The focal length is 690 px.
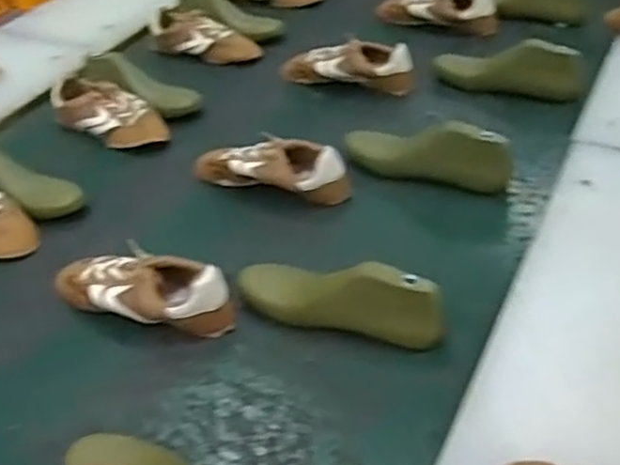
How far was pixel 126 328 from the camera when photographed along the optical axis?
78.2cm

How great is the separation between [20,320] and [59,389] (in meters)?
0.12

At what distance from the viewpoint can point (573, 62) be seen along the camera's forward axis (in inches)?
40.87

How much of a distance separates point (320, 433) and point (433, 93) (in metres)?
0.66

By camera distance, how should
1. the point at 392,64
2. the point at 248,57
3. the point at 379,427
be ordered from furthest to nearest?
the point at 248,57 > the point at 392,64 > the point at 379,427

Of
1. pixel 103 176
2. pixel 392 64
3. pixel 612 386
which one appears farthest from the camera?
pixel 392 64

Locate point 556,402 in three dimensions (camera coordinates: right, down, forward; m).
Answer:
(0.210, 0.145, 0.589)

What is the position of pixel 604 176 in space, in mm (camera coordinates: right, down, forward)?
(355, -68, 844)

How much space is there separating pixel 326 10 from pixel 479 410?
40.19 inches

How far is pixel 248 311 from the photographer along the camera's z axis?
77.2 cm

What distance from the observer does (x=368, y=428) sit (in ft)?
2.15

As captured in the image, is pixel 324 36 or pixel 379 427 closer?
pixel 379 427

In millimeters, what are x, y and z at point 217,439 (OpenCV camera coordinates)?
(-89, 199, 651)

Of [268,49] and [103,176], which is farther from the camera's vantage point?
[268,49]

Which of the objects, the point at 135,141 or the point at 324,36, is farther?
the point at 324,36

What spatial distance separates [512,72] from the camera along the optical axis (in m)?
1.07

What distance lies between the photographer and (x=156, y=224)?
898 mm

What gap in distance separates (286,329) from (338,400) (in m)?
0.11

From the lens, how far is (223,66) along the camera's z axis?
1.27m

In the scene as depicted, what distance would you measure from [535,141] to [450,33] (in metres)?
0.37

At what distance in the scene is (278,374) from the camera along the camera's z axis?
0.71 meters

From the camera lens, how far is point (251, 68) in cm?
125.5

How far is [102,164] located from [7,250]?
8.14 inches
